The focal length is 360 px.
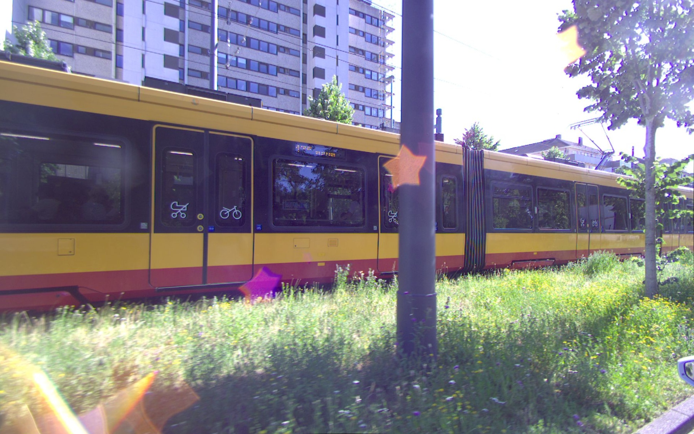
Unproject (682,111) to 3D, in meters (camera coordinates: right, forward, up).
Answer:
(5.53, 5.91, 1.72)

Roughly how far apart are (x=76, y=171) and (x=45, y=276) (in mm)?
1373

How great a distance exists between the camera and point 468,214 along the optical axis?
29.1 feet

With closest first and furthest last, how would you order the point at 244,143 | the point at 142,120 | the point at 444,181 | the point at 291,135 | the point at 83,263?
the point at 83,263, the point at 142,120, the point at 244,143, the point at 291,135, the point at 444,181

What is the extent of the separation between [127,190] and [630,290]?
8518 millimetres

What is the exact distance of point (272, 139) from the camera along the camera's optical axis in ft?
20.6

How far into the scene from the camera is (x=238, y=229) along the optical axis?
5850 millimetres

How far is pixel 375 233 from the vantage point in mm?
7306

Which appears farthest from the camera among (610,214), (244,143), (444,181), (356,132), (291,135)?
(610,214)

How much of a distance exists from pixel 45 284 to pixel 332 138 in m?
4.84

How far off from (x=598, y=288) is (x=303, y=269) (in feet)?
16.7

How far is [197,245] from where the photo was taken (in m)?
5.56

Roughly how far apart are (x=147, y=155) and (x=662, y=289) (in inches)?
342

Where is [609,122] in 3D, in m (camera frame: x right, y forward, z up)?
(4.83, 6.60, 1.72)

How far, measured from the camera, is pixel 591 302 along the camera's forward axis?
18.3 ft

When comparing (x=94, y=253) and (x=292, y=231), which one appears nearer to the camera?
(x=94, y=253)

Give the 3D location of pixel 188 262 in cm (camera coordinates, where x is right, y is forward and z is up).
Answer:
(-249, 550, -63)

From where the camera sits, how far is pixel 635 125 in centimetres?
660

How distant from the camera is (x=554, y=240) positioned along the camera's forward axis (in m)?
10.9

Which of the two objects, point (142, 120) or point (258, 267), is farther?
point (258, 267)

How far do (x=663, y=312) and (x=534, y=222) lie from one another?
245 inches

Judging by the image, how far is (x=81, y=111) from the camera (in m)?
4.87

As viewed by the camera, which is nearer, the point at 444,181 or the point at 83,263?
the point at 83,263
